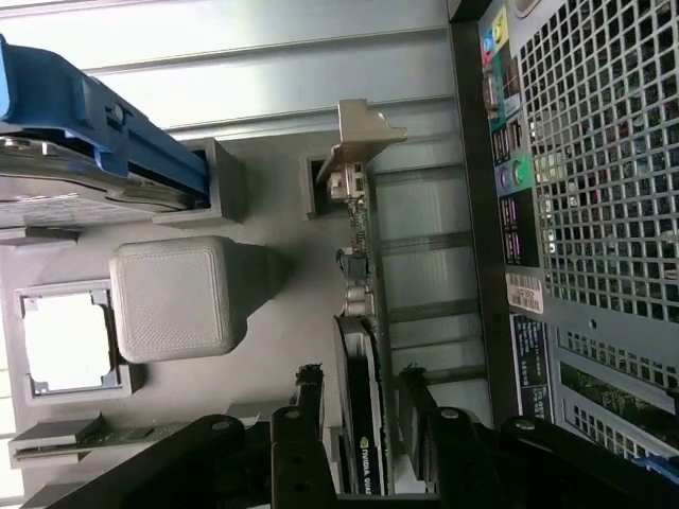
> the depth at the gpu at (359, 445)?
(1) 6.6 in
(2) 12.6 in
1
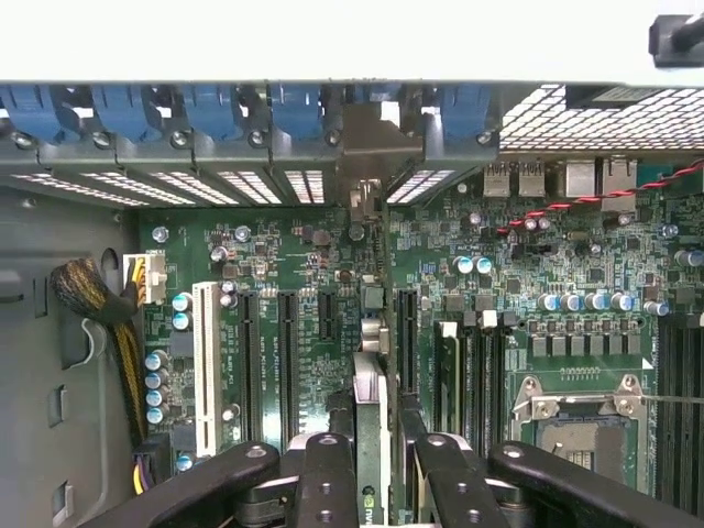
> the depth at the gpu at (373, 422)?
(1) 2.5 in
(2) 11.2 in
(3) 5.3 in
3
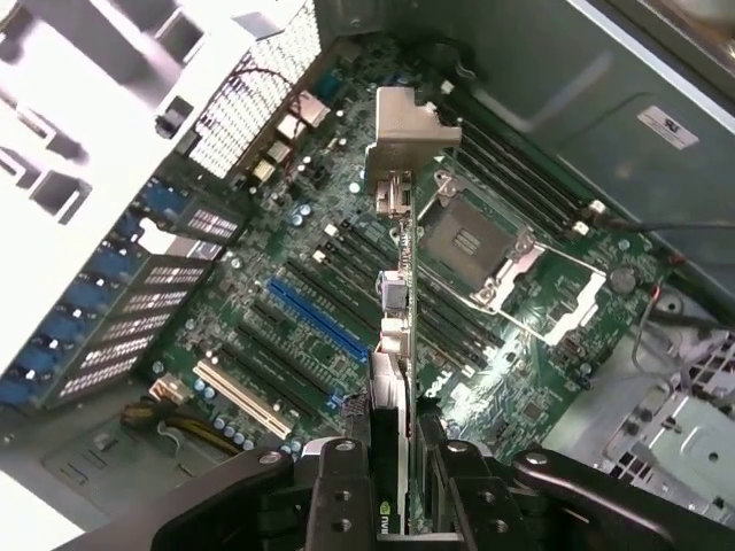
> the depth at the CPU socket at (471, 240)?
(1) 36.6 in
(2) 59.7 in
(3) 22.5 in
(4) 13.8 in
4
